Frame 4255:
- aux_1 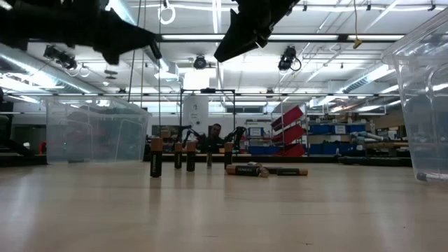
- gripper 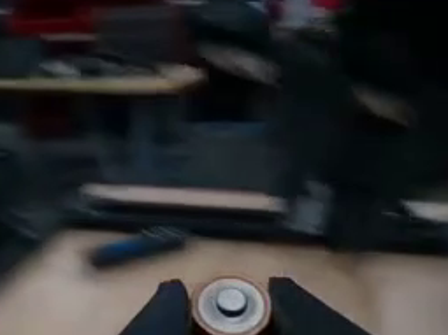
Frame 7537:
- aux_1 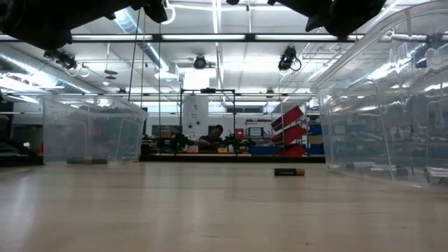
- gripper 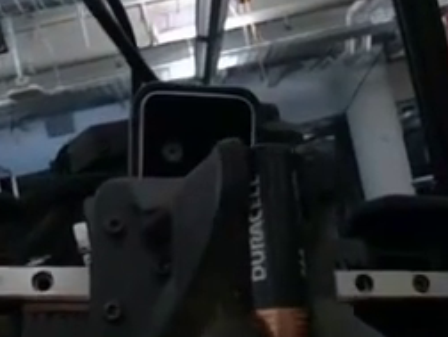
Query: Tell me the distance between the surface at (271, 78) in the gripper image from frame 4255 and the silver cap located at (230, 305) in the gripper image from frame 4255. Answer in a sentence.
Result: The distance separating the surface at (271, 78) in the gripper image from frame 4255 and the silver cap located at (230, 305) in the gripper image from frame 4255 is roughly 0.177 m.
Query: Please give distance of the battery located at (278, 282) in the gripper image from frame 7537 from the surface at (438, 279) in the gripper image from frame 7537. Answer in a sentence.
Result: As the crow flies, the battery located at (278, 282) in the gripper image from frame 7537 to the surface at (438, 279) in the gripper image from frame 7537 is 0.111 m.
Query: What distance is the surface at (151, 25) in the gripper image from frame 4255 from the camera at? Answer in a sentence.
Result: Seen from the camera, the surface at (151, 25) in the gripper image from frame 4255 lies at a depth of 3.277 m.
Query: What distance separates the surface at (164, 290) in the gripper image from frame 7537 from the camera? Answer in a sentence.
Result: By my estimate, the surface at (164, 290) in the gripper image from frame 7537 is 0.140 m from the camera.
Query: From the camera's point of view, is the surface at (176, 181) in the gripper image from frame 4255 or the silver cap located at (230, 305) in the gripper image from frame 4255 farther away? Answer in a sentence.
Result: Depth comparison of the silver cap located at (230, 305) in the gripper image from frame 4255 and the surface at (176, 181) in the gripper image from frame 4255: the farther is the surface at (176, 181) in the gripper image from frame 4255.
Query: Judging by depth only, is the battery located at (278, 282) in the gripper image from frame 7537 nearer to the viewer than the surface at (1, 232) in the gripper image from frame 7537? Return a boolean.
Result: True
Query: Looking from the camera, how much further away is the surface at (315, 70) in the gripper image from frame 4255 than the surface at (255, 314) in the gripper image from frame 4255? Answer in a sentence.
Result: Along the optical axis, the surface at (315, 70) in the gripper image from frame 4255 is offset behind the surface at (255, 314) in the gripper image from frame 4255 by 0.149 m.
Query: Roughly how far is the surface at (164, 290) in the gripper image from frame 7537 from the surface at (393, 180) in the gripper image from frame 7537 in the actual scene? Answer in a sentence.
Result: Measured in 3D, the distance from the surface at (164, 290) in the gripper image from frame 7537 to the surface at (393, 180) in the gripper image from frame 7537 is 5.215 m.
